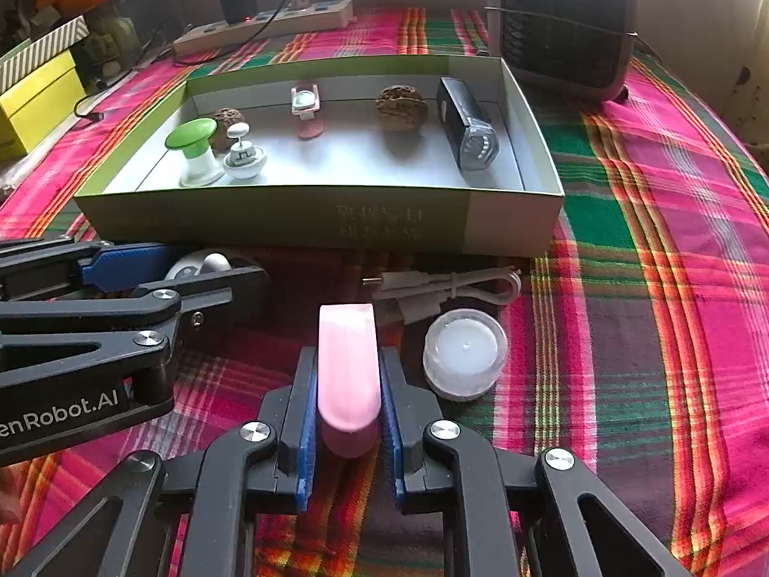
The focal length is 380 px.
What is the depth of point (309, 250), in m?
0.168
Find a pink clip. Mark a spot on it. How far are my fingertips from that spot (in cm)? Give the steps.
Where the fingertips would meet: pixel (347, 367), depth ≈ 12.9 cm
Pink clip: pixel (348, 388), depth ≈ 10.1 cm
Forward = object depth - fingertip depth = 10.1 - 12.9 = -2.8 cm
Right of the fingertips ≈ 0.0 cm
Down from the fingertips ≈ -0.2 cm
Distance = √(forward² + right² + down²) = √((-2.8)² + 0.0² + (-0.2)²) = 2.8 cm
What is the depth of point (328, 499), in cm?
10.2
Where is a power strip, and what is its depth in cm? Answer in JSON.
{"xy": [331, 15], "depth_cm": 39.3}
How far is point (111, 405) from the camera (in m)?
0.064
